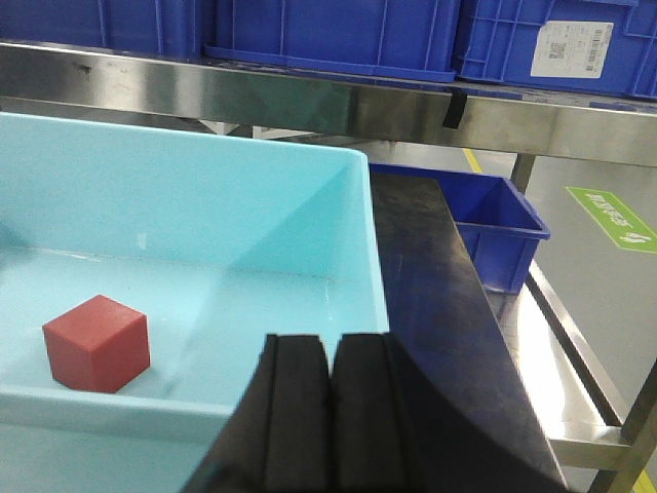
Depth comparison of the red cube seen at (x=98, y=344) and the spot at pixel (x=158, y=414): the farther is the red cube seen at (x=98, y=344).
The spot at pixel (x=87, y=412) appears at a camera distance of 15.0 centimeters.
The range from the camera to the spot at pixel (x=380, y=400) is 8.7 centimeters.
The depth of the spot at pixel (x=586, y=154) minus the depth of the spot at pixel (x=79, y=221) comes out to 20.4 centimeters.
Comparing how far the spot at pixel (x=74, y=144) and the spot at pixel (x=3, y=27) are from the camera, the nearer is the spot at pixel (x=74, y=144).
